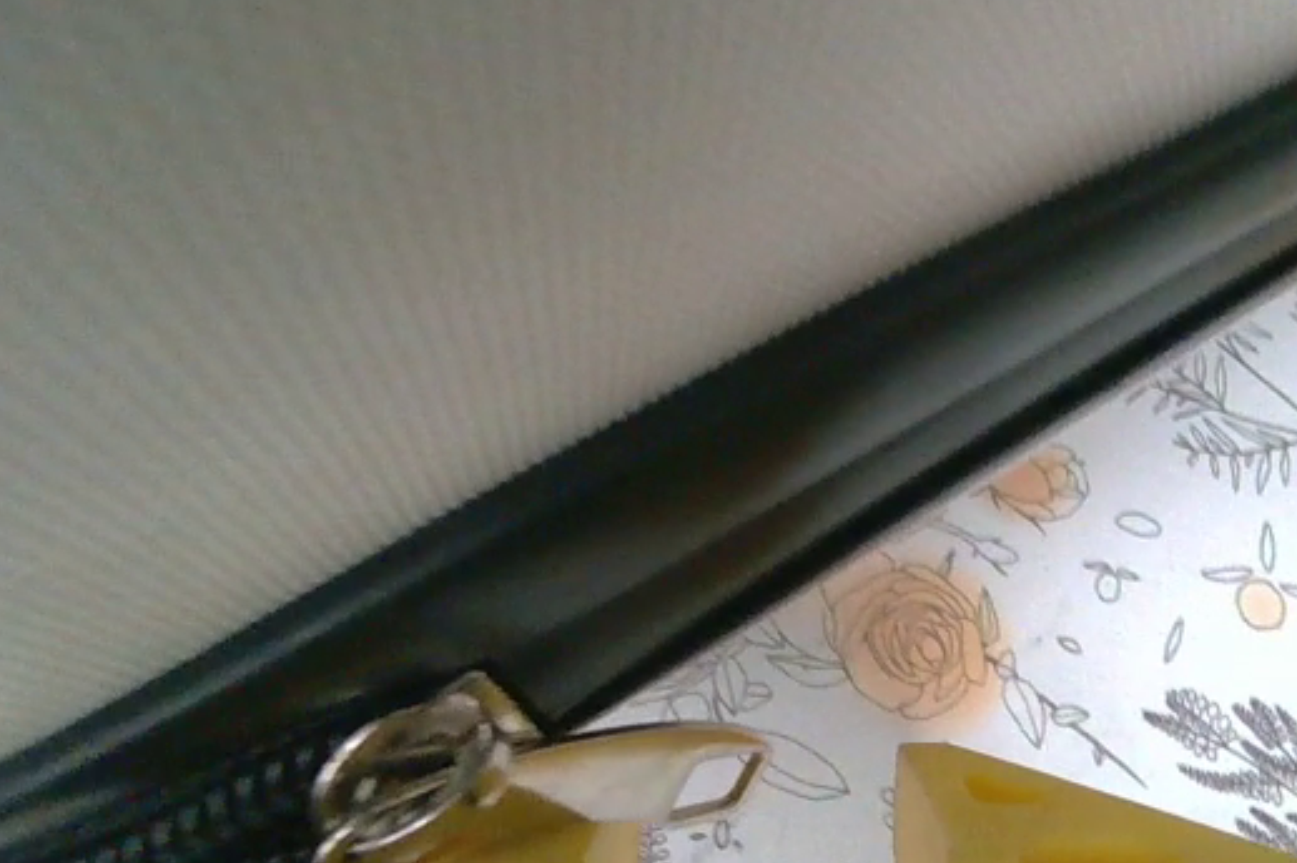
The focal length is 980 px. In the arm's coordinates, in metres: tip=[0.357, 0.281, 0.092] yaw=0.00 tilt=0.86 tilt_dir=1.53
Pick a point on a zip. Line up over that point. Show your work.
Zip: pixel (349, 804)
Where the gripper would land: (740, 821)
Gap right in the image ≈ -0.029 m
Gap up in the image ≈ -0.002 m
Image right, in the arm's axes = (cos(yaw), sin(yaw)) = (cos(0.00), sin(0.00)) = (1.000, 0.000)
Image up, in the arm's axes = (-sin(yaw), cos(yaw)) = (0.000, 1.000)
Move = gap right · image right + gap up · image up = -0.029 · (1.000, 0.000) + (-0.002) · (0.000, 1.000) = (-0.029, -0.002) m
Target = tip + move = (0.357, 0.281) + (-0.029, -0.002) = (0.328, 0.279) m
Length of the move = √((-0.029)² + (-0.002)²) = 0.029 m
Already lined up (within 0.02 m)? 0.029 ≥ 0.02, so no
